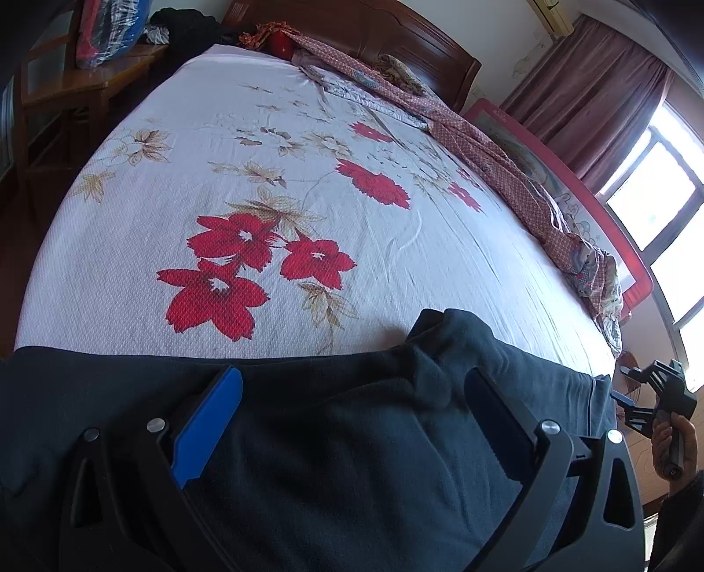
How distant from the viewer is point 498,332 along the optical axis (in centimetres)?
25.3

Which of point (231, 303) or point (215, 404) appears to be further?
point (231, 303)

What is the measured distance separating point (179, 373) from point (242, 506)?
5.8 cm

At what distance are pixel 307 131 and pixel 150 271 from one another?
300mm

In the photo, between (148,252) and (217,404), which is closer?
(217,404)

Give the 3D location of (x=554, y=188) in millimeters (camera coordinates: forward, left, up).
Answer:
(1200, -1218, 646)

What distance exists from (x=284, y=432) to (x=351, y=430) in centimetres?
2.8

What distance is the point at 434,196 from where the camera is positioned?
0.396 metres

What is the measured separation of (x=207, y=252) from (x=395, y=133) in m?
0.622

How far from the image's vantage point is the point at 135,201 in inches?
5.03

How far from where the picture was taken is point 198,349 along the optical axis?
0.357 feet

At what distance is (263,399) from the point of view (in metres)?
0.106

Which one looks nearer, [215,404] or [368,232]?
[215,404]

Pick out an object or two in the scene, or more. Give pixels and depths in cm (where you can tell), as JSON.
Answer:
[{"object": "crumpled pink checked quilt", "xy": [484, 145], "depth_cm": 86.8}, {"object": "window", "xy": [660, 206]}, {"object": "wooden headboard", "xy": [361, 26]}, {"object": "side table", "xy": [88, 74]}]

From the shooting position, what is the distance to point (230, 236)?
0.155 metres

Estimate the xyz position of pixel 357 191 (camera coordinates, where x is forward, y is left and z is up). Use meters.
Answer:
(0.272, -0.005, 0.110)

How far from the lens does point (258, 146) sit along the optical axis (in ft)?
0.775

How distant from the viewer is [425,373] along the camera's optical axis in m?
0.127
